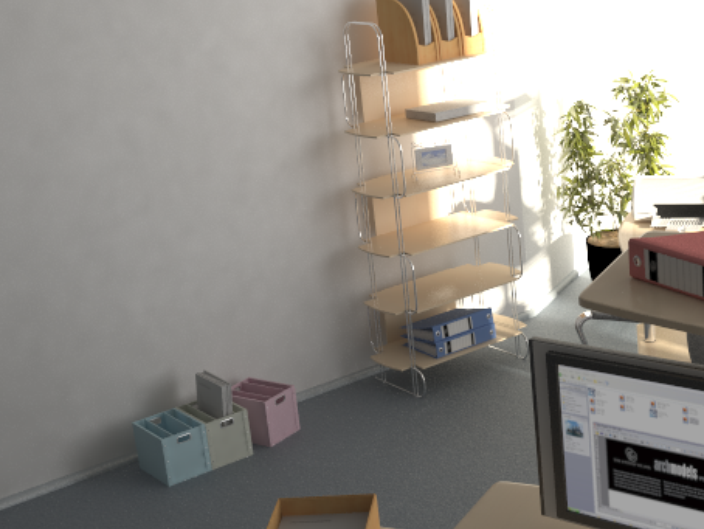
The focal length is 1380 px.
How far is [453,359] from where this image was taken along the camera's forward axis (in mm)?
6175

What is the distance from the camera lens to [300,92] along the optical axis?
5660 mm

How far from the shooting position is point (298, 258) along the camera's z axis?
5.80 meters

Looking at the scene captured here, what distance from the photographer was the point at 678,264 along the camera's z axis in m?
2.25

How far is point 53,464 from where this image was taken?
5.34 m

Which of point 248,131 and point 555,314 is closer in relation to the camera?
point 248,131

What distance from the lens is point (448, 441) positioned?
5.34 meters

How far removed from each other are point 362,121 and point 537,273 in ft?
4.44

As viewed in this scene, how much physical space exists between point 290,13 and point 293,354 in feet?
4.68

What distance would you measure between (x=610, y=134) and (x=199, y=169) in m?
2.47

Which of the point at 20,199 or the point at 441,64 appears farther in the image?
the point at 441,64

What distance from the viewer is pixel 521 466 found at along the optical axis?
16.6ft

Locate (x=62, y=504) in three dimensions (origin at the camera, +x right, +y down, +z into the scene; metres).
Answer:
(-1.07, 0.89, 5.20)

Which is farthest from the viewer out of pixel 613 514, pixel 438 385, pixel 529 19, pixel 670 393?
pixel 529 19

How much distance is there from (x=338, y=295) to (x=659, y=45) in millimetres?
2132

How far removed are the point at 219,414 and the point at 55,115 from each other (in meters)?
1.29

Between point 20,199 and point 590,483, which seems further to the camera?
point 20,199

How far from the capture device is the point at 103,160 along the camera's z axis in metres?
5.23

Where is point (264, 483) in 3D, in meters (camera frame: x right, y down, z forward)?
(-0.33, 0.82, 5.18)

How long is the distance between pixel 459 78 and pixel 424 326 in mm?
1129

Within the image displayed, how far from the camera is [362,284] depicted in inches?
237

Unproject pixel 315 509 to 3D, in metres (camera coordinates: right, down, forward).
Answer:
(-0.08, 0.55, 3.12)

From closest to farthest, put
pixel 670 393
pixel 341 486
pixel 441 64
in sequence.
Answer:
1. pixel 670 393
2. pixel 341 486
3. pixel 441 64
